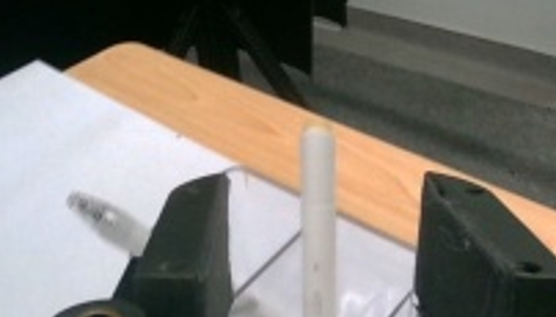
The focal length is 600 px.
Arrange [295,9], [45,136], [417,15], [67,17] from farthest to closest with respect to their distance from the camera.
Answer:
1. [417,15]
2. [295,9]
3. [67,17]
4. [45,136]

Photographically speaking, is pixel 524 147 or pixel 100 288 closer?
pixel 100 288

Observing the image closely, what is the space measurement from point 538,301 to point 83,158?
39.6 centimetres

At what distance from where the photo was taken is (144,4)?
135.5cm

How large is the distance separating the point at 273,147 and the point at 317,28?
5.043 feet

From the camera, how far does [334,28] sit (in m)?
1.919

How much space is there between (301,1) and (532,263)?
131.1 cm

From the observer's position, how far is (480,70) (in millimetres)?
1654

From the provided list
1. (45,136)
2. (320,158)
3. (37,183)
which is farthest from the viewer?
(45,136)

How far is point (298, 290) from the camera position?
8.83 inches

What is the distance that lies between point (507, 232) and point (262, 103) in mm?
430

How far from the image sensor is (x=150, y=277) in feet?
0.237

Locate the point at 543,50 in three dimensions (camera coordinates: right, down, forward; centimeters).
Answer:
(68.8, -27.7, 157.1)

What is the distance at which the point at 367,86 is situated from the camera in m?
1.644

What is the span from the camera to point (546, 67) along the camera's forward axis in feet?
5.169

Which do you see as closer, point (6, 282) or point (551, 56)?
point (6, 282)

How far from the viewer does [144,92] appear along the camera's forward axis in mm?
536

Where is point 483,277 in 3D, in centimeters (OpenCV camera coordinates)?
(2.7, 1.6, 7.8)

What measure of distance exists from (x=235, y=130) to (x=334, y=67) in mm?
1295

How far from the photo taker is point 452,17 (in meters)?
1.703

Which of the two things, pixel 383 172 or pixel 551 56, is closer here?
pixel 383 172

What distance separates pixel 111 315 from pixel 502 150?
56.01 inches

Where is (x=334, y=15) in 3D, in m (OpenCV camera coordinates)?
(0.180, -0.458, 1.953)
